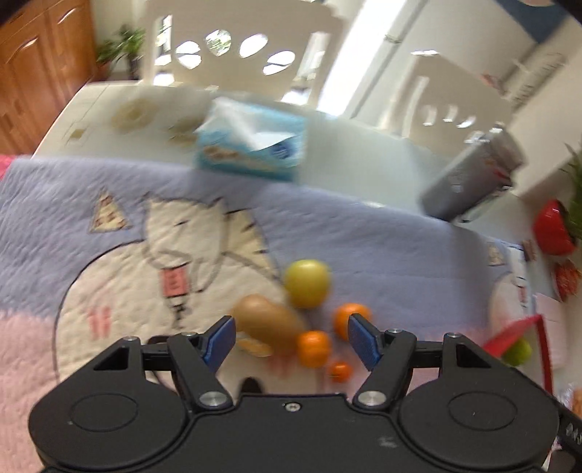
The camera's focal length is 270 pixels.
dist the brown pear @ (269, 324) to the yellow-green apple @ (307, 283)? 5.6 cm.
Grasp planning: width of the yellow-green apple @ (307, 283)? 4.6 cm.
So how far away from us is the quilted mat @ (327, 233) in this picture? 31.1 cm.
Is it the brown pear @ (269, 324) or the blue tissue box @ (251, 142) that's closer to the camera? The brown pear.
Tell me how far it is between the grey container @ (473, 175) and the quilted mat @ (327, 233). 22.7 cm.
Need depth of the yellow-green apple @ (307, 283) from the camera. 25.1 cm.
